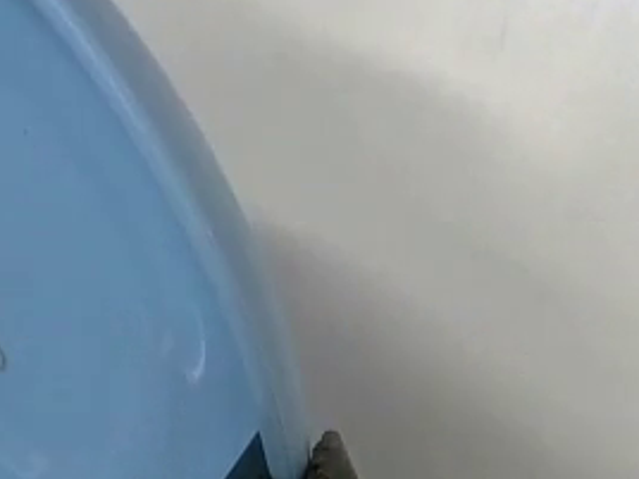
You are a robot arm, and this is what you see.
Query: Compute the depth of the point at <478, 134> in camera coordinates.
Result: Approximately 30.8 cm.
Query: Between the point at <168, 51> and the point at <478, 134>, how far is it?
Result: ~11.3 cm
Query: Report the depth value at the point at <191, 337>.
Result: Approximately 15.5 cm.
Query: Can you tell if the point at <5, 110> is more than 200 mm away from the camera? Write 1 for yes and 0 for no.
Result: 0
